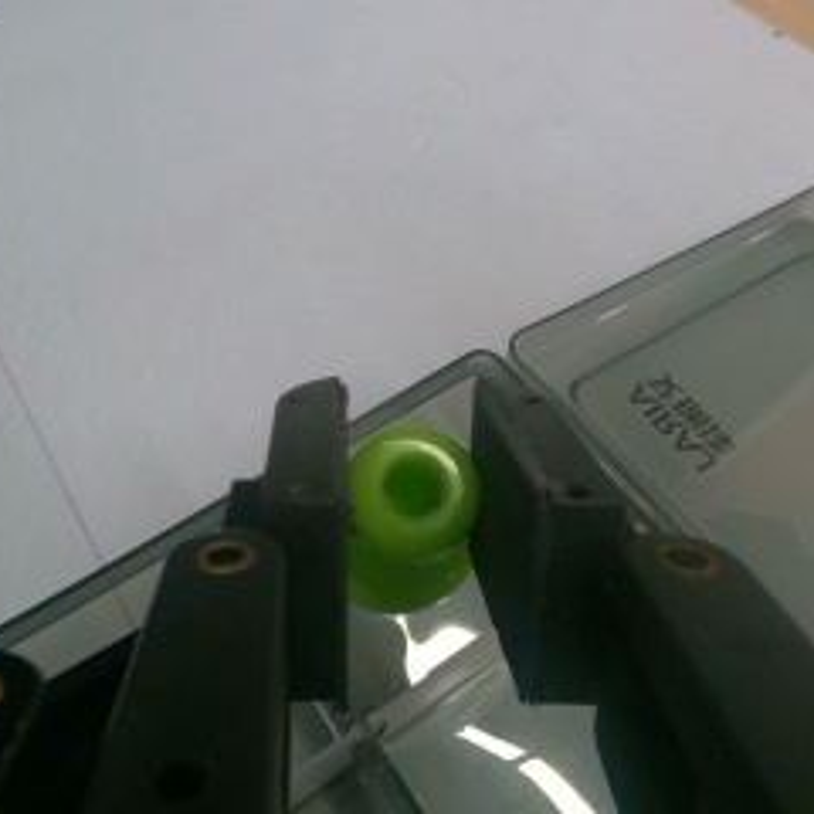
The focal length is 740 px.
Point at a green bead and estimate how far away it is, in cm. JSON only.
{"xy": [415, 473], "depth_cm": 10.3}
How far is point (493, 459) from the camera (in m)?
0.094
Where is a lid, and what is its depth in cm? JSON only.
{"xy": [805, 384], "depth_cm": 19.9}
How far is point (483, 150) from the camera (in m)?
0.249
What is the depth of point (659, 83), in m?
0.264
